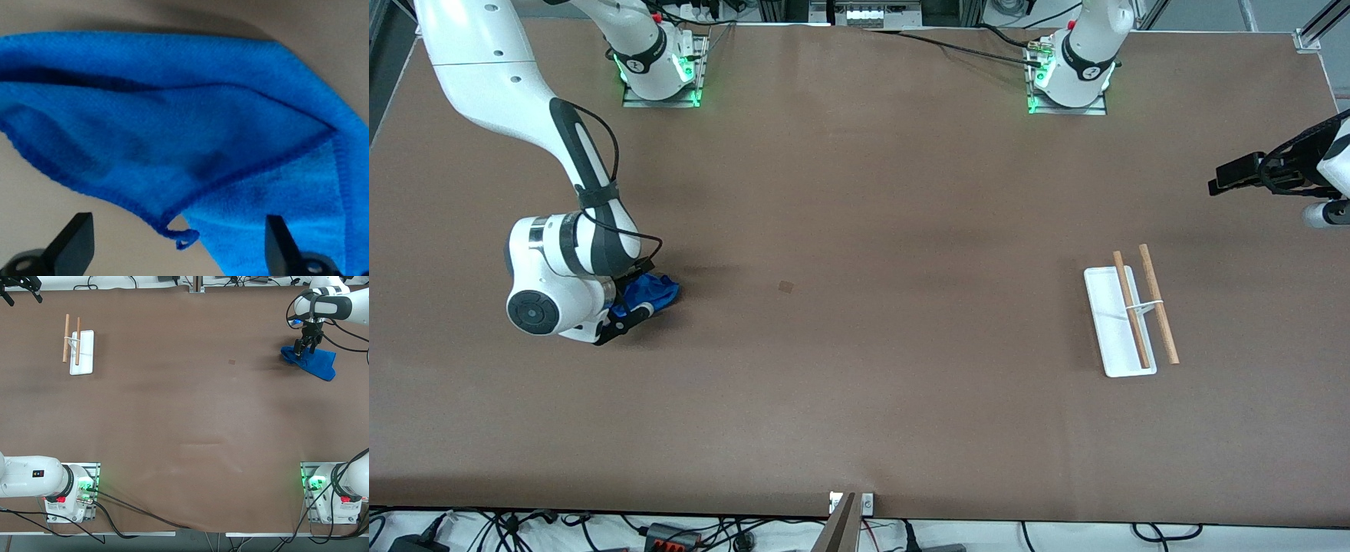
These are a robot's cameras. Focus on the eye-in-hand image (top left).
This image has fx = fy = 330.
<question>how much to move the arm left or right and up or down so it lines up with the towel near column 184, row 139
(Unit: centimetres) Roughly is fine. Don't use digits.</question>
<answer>right zero centimetres / up five centimetres</answer>
